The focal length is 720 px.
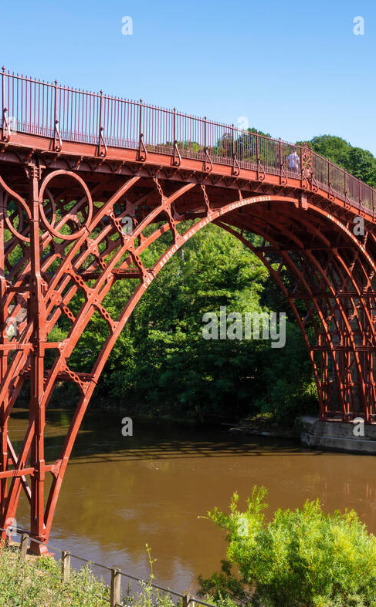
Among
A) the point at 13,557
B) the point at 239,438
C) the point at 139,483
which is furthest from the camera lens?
the point at 239,438

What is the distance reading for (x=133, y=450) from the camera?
28231mm

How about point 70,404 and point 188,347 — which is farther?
point 70,404

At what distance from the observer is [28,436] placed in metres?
12.2

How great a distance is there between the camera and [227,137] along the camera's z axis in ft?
59.9

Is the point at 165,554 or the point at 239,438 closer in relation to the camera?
the point at 165,554

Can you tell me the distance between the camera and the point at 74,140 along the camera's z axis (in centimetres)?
1324

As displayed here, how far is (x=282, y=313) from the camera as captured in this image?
33.4 m

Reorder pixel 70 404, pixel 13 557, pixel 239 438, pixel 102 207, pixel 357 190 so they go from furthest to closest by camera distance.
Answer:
pixel 70 404
pixel 239 438
pixel 357 190
pixel 102 207
pixel 13 557

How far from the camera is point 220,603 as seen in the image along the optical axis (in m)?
9.69

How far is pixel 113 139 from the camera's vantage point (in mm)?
14264

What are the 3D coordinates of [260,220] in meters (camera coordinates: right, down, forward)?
(2.59, -2.95, 25.90)

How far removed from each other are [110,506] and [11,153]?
405 inches

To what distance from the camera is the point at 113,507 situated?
18.9 metres

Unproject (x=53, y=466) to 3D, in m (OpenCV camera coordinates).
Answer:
(-2.36, 2.87, 12.72)

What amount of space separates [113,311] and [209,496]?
24.6 meters

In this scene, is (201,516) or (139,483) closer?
(201,516)

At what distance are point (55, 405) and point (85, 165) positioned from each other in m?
32.0

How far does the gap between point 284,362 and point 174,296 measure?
7925 millimetres

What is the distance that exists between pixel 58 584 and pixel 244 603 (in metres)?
3.63

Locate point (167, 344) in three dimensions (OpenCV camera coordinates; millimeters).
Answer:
(-1030, 2143, 37708)

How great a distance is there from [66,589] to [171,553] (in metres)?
7.82

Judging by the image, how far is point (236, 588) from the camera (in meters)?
10.3
